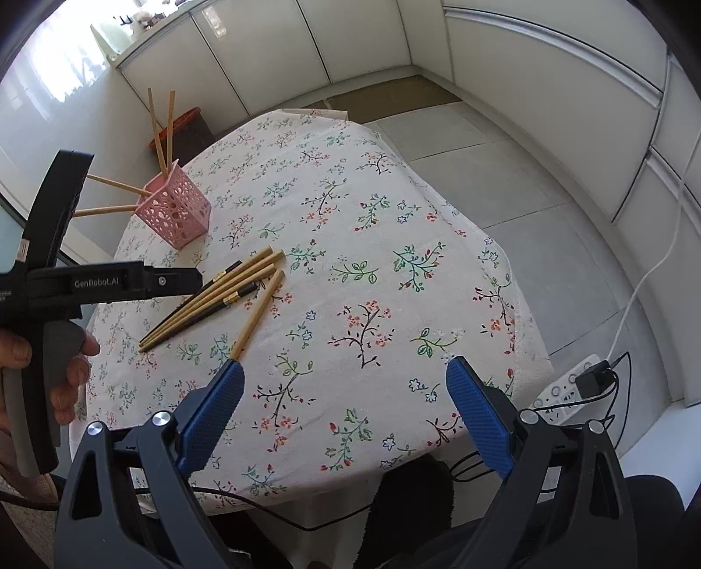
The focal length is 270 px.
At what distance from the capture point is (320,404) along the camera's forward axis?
0.200 metres

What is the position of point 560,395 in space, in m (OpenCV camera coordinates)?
(0.350, 0.174, 0.312)

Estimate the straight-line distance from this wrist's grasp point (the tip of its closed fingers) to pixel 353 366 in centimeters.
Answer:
8.2

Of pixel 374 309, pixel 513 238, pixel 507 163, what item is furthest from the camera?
pixel 507 163

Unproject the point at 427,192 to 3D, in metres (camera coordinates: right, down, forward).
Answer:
(0.104, -0.123, 0.316)

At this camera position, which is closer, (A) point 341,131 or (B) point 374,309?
(B) point 374,309

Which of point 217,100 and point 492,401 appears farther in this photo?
point 217,100

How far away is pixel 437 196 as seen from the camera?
0.311 metres

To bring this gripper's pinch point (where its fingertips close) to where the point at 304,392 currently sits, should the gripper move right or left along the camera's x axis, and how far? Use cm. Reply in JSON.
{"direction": "left", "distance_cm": 3.5}

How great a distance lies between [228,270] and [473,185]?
59.6 cm

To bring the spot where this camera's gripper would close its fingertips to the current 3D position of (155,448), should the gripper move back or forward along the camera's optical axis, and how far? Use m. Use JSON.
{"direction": "back", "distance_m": 0.078}

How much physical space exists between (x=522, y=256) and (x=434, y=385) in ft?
1.445

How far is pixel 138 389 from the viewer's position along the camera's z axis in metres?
0.261

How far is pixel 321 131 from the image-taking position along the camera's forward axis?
0.403m

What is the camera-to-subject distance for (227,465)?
0.192 m

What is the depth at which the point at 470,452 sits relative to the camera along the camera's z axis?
371 mm

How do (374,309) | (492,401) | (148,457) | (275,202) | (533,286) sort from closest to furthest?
(148,457), (492,401), (374,309), (275,202), (533,286)

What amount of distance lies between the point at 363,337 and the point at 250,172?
1.114 feet

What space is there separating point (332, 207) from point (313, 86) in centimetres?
109.0

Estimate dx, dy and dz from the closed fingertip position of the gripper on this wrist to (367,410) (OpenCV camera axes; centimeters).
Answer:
(1.5, 5.4, 5.9)

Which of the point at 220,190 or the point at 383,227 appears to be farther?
the point at 220,190

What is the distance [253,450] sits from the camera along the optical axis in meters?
0.194

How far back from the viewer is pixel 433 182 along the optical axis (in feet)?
2.063

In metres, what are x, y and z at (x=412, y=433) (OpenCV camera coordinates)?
(0.048, 0.104, 0.171)

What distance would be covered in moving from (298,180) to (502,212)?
46.9cm

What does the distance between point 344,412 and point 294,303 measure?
111mm

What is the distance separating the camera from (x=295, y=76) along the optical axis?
915 millimetres
